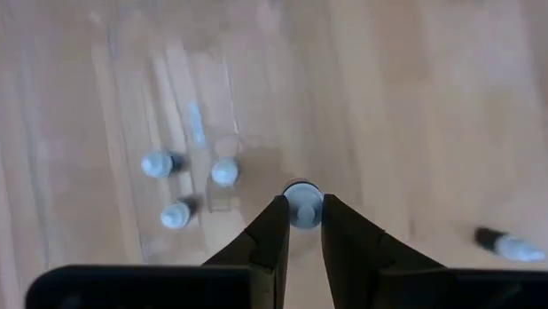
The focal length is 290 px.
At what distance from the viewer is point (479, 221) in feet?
0.821

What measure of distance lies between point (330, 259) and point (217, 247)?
0.547 feet

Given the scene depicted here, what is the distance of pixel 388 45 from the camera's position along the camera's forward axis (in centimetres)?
25.0

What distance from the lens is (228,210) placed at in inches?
9.29

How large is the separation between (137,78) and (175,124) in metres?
0.048

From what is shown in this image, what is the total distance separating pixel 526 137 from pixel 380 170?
0.142 meters

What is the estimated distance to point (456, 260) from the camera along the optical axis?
0.247 metres

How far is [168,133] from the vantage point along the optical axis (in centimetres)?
23.5

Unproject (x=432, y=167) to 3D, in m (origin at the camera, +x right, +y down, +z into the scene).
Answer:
(0.139, 0.011, 0.249)

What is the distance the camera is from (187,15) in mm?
239

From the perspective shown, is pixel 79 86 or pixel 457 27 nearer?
pixel 79 86

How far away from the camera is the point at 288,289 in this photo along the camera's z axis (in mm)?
238

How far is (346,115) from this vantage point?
245 millimetres

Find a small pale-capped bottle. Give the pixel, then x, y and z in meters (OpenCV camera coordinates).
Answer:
(301, 206), at (0.011, 0.020, 0.108)

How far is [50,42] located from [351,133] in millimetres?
256

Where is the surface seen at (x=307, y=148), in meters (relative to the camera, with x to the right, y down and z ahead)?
(0.028, -0.005, 0.242)
